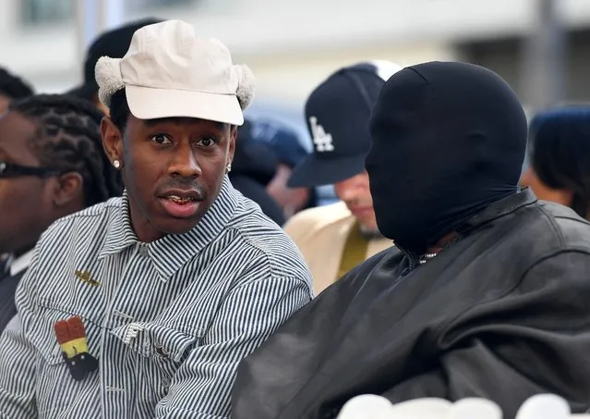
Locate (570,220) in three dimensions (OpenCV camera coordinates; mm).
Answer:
(503, 20, 4492)

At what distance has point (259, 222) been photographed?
5.54 m

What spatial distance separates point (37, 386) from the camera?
5742mm

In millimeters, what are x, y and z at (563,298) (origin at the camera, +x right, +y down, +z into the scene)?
(460, 152, 4207)

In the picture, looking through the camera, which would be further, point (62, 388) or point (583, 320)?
point (62, 388)

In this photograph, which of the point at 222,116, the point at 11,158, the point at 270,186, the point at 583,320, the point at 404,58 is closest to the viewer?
the point at 583,320

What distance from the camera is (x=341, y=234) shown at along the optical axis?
24.9 ft

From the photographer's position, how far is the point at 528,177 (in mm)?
7969

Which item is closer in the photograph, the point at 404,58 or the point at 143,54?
the point at 143,54

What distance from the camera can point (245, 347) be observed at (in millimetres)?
5012

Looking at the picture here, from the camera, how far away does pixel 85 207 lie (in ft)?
24.0

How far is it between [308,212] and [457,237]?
134 inches

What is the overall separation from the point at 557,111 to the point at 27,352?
244cm

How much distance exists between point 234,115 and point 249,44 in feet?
95.1

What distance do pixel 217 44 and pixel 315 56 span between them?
27.4m

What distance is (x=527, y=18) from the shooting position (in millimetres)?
28000

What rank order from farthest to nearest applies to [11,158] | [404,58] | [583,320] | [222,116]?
[404,58]
[11,158]
[222,116]
[583,320]

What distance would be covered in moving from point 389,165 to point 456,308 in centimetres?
53

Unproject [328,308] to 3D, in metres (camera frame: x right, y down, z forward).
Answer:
(0.07, 0.20, 5.05)

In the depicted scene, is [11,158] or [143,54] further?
[11,158]

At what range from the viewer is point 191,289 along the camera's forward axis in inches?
208

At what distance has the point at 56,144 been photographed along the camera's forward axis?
7324 mm

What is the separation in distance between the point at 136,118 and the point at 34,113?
2.13 metres
